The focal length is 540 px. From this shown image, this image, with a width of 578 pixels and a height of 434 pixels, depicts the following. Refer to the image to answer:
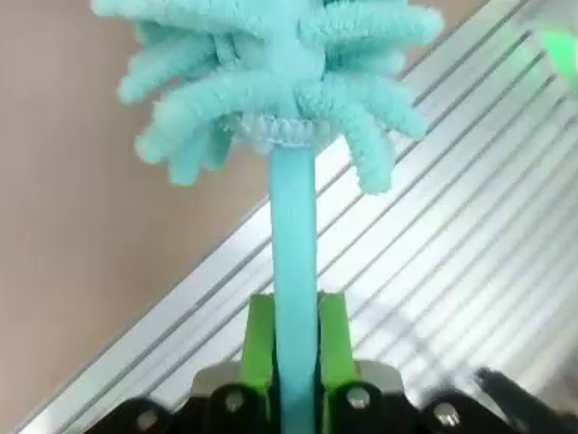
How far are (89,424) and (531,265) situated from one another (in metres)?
0.499

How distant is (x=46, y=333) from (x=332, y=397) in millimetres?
244

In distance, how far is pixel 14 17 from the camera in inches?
10.02

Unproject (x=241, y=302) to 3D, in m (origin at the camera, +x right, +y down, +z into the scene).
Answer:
(-0.042, 0.076, 0.473)

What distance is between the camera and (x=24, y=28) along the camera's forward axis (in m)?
0.258

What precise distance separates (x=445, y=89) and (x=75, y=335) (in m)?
0.393

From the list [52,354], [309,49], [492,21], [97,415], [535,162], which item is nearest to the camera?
[309,49]

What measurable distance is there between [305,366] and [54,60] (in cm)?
23.1

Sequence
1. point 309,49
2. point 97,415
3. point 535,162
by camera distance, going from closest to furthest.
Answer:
point 309,49 < point 97,415 < point 535,162

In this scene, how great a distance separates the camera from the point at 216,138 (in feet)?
0.349

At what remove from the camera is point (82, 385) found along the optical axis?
1.477ft

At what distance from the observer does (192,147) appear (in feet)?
0.342

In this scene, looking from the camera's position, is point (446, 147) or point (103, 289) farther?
point (446, 147)

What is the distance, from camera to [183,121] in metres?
0.096

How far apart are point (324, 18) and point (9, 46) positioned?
0.236m

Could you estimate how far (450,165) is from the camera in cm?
51.5

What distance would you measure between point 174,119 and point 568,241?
2.011 ft

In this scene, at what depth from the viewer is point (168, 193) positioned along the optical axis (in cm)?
30.1

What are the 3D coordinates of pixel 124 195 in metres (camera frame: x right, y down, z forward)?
(-0.092, -0.012, 0.293)

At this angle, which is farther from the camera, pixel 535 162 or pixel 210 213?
pixel 535 162

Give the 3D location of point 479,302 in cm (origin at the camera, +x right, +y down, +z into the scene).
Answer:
(20.8, 9.5, 56.4)

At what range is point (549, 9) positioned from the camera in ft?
1.707

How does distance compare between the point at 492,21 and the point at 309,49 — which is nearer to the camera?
the point at 309,49
